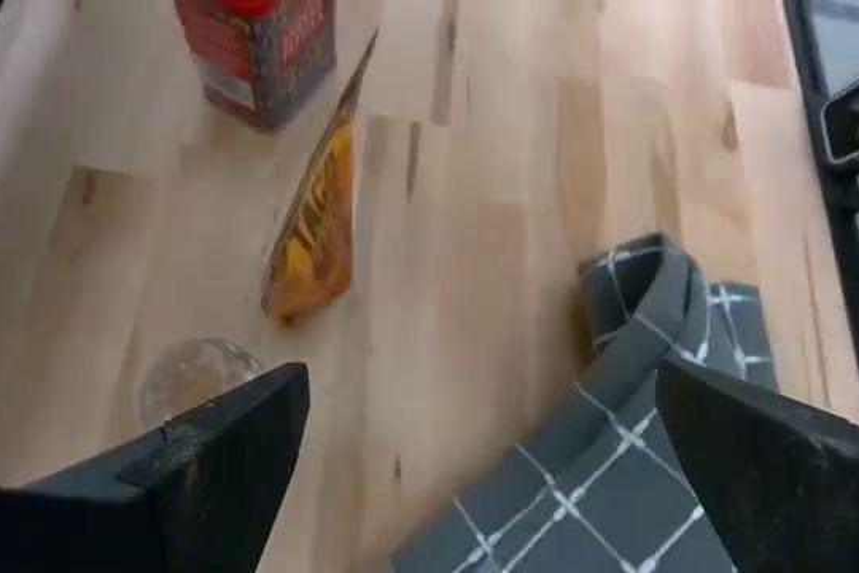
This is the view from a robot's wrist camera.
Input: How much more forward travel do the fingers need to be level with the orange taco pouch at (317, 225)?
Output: 7.4 cm
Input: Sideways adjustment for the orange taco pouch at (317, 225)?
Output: 4.8 cm to the left
